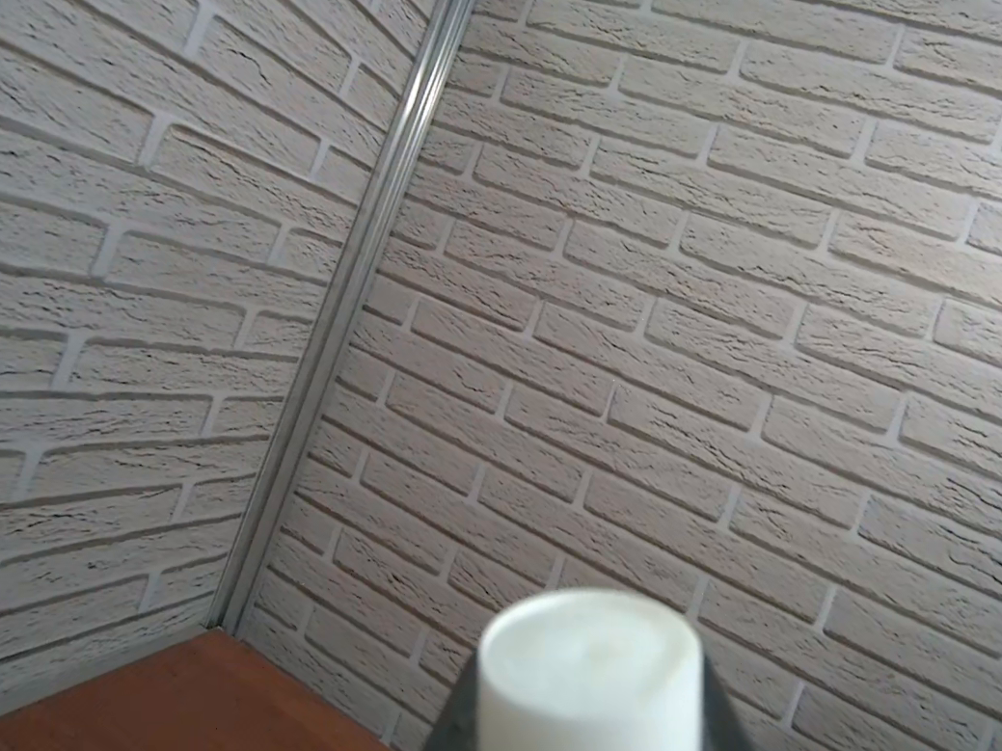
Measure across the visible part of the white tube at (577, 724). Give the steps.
Actual size ≈ 2.4 cm
Edges: (476, 723), (701, 726)
Size in pixels = √((701 - 476)² + (726 - 723)²) = 225 px
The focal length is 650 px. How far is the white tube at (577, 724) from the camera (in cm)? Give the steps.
Depth = focal length × actual size / size in pixels = 650 × 2.4 / 225 = 6.9 cm
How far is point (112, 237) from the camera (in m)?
0.538
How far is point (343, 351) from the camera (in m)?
0.805
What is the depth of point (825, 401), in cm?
64.2
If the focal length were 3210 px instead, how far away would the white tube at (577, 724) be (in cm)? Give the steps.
Depth = focal length × actual size / size in pixels = 3210 × 2.4 / 225 = 34.2 cm
